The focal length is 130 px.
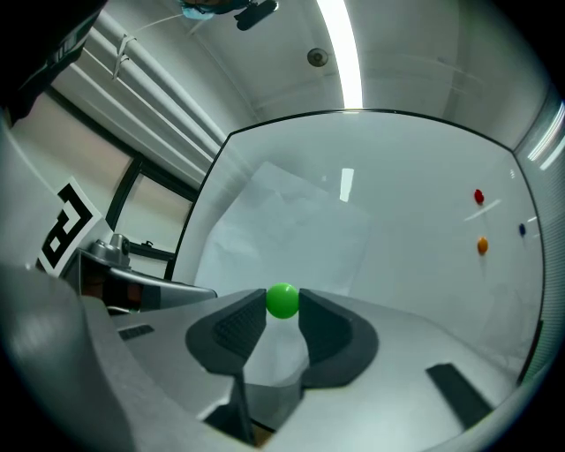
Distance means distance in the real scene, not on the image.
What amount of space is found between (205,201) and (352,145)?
457 mm

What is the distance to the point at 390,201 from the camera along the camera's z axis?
19.9 cm

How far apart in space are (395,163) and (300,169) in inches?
8.28

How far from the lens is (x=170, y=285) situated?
0.088 metres

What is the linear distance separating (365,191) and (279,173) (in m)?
0.196

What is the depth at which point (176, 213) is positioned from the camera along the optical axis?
54.50 inches

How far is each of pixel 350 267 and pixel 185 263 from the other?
1.443 ft

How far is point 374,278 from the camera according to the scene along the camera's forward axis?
6.85 inches

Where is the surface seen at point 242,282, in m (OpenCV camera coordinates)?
(-0.082, 0.120, 0.254)

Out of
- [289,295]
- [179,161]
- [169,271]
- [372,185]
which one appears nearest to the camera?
[289,295]

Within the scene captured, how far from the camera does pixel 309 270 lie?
0.711 feet

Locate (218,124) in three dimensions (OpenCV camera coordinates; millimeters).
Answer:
(-799, -1246, 1338)

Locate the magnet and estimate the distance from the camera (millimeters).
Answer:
(283, 300), 106 millimeters

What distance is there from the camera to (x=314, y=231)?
23.6 cm

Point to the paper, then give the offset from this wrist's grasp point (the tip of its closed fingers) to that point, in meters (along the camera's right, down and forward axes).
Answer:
(283, 229), offset (0.010, -0.041, 0.152)

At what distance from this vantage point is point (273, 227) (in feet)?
0.881

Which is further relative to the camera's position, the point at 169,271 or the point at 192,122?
the point at 192,122

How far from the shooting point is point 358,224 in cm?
21.0
